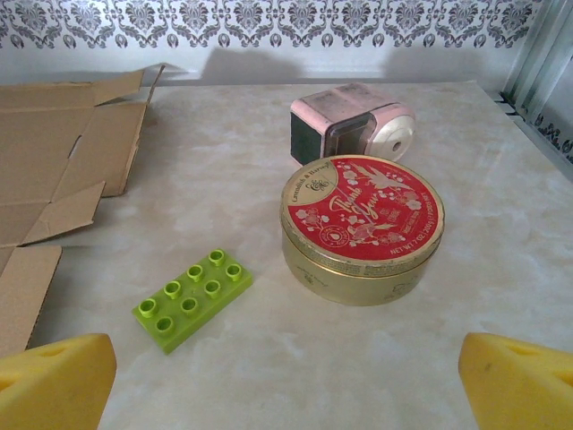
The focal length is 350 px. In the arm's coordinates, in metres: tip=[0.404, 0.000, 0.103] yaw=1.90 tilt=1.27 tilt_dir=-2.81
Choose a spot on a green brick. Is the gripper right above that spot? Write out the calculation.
Green brick: pixel (193, 297)
Where the gripper would land: below the image
Gap right in the image ≈ -0.054 m
Gap up in the image ≈ 0.071 m
Image right, in the arm's axes = (cos(yaw), sin(yaw)) = (cos(1.90), sin(1.90)) = (-0.323, 0.946)
Image up, in the arm's axes = (-sin(yaw), cos(yaw)) = (-0.946, -0.323)
Move = gap right × image right + gap up × image up = -0.054 × (-0.323, 0.946) + 0.071 × (-0.946, -0.323) = (-0.050, -0.074) m
New position = tip + move = (0.404, 0.000) + (-0.050, -0.074) = (0.354, -0.074) m
Distance to move = √((-0.050)² + (-0.074)²) = 0.089 m
Lined up (within 0.02 m)? 0.089 ≥ 0.02, so no
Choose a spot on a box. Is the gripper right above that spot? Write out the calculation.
Box: pixel (70, 138)
Where the gripper would land: below the image
Gap right in the image ≈ -0.207 m
Gap up in the image ≈ 0.253 m
Image right, in the arm's axes = (cos(yaw), sin(yaw)) = (cos(1.90), sin(1.90)) = (-0.323, 0.946)
Image up, in the arm's axes = (-sin(yaw), cos(yaw)) = (-0.946, -0.323)
Move = gap right × image right + gap up × image up = -0.207 × (-0.323, 0.946) + 0.253 × (-0.946, -0.323) = (-0.172, -0.278) m
New position = tip + move = (0.404, 0.000) + (-0.172, -0.278) = (0.232, -0.278) m
Distance to move = √((-0.172)² + (-0.278)²) = 0.327 m
Lined up (within 0.02 m)? 0.327 ≥ 0.02, so no
